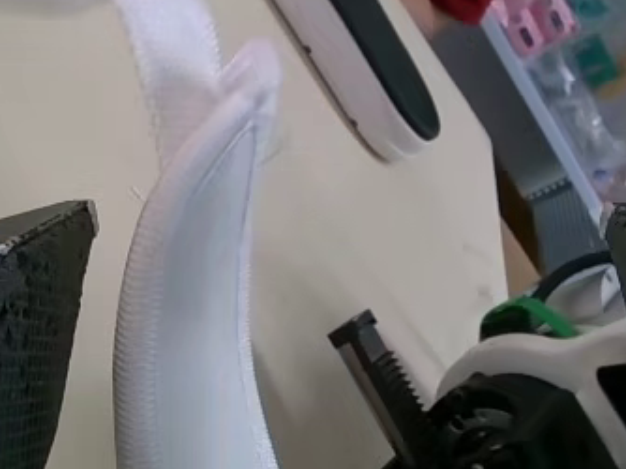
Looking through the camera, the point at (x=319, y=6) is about 35.5 cm away.
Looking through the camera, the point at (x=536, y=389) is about 19.8 cm away.
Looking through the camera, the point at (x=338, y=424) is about 24.6 cm away.
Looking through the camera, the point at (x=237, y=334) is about 9.3 cm away.
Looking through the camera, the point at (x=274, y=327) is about 23.8 cm away.
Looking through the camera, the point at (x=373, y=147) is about 39.0 cm away.
